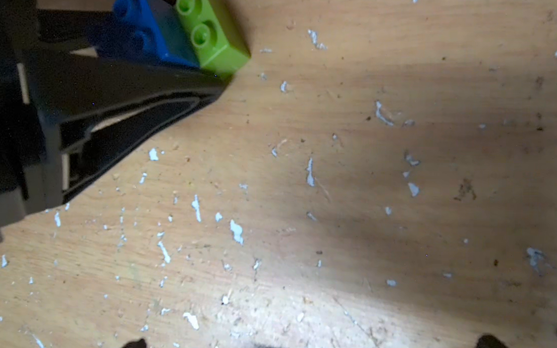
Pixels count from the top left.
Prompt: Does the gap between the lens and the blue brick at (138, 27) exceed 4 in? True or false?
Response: true

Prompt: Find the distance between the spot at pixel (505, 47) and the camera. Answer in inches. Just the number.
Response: 4.6

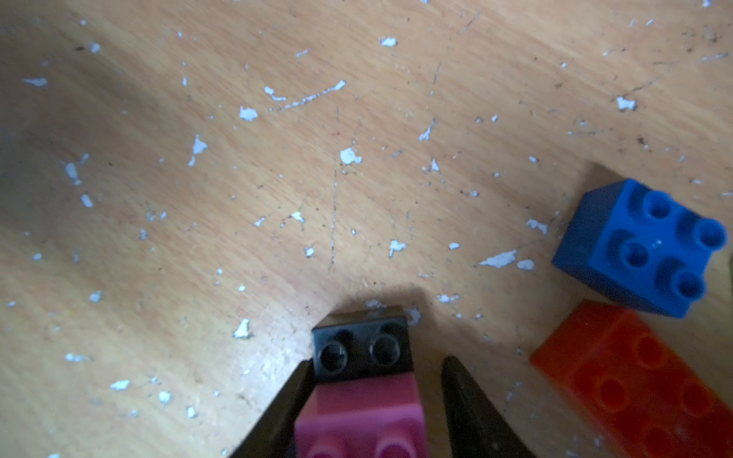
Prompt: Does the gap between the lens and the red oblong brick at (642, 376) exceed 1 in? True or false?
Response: true

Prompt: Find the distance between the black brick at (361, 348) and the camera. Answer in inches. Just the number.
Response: 3.2

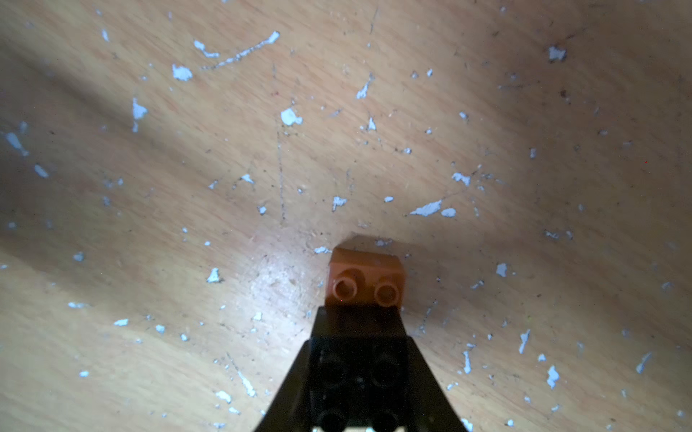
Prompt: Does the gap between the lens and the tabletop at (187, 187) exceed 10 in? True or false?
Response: false

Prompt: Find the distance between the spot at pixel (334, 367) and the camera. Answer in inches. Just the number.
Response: 2.8

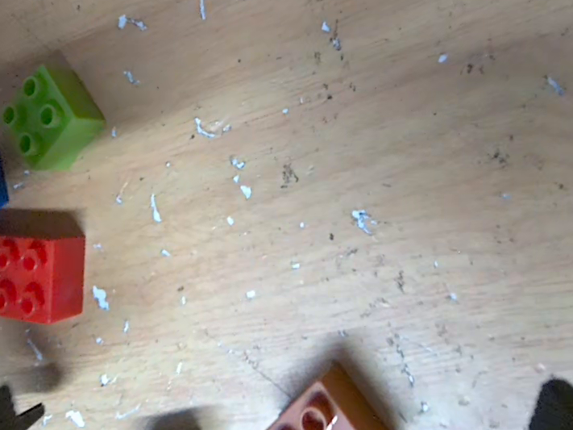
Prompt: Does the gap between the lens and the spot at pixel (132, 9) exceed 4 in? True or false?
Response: true

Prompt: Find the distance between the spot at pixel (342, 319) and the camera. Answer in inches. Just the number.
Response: 8.0

